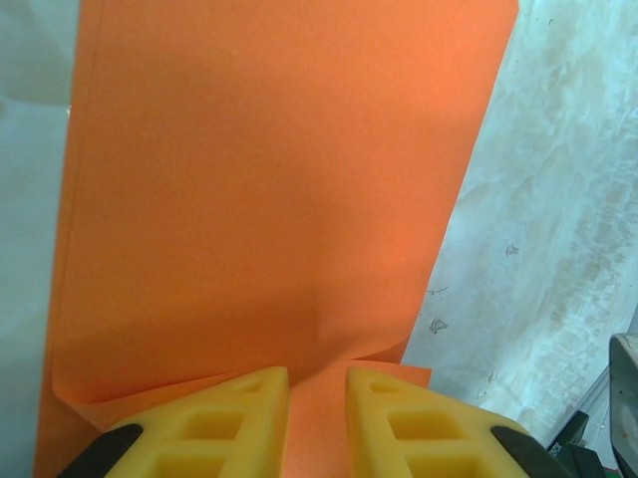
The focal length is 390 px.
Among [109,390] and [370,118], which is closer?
[109,390]

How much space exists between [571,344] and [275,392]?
30.3 cm

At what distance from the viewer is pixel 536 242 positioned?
0.597ft

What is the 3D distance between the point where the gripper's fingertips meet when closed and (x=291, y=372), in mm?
7

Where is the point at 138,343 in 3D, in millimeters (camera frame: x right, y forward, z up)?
(-29, 65, -17)

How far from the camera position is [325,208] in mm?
84

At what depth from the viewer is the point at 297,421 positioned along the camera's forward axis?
99 mm

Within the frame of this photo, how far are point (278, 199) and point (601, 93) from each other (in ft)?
0.618

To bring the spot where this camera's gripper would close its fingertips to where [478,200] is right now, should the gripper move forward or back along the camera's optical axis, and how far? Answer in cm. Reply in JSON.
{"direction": "forward", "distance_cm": 3.9}

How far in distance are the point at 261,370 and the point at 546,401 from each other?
300 millimetres

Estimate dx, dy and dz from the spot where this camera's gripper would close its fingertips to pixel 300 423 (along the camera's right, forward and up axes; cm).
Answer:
(-0.4, 0.6, -1.2)

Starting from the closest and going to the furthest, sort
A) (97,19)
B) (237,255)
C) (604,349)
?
1. (97,19)
2. (237,255)
3. (604,349)

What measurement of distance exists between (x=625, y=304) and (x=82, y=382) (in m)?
0.520

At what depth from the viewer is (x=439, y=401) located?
0.072 meters

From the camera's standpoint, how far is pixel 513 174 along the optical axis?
0.475ft

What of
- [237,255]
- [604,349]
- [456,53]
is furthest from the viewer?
[604,349]

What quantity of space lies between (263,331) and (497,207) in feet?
0.343

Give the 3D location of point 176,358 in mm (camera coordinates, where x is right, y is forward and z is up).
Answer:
(-24, 70, -21)

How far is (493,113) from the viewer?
0.122 m

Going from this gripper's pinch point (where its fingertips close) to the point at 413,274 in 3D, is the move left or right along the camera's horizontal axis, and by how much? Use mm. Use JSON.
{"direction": "right", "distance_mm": 29}

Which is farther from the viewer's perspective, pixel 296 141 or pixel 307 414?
pixel 307 414

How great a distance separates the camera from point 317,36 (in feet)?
0.232

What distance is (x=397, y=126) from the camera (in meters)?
0.092

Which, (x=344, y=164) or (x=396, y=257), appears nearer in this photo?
(x=344, y=164)

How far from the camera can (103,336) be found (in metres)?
0.061

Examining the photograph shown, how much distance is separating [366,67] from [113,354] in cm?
7.1

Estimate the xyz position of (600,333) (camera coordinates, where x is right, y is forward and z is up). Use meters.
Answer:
(0.275, 0.370, -0.087)
